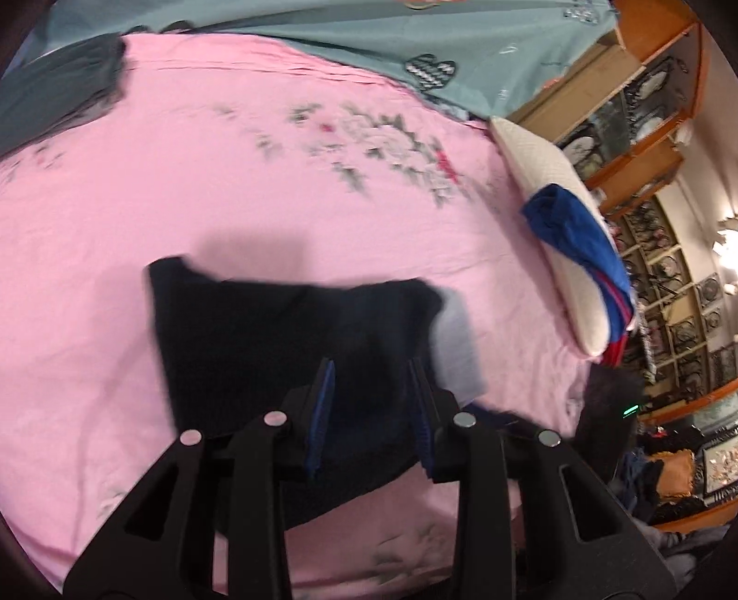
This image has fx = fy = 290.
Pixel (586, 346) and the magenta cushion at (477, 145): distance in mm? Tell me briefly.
This image doesn't seem to have a magenta cushion in it.
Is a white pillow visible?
yep
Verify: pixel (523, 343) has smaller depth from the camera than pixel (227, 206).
nope
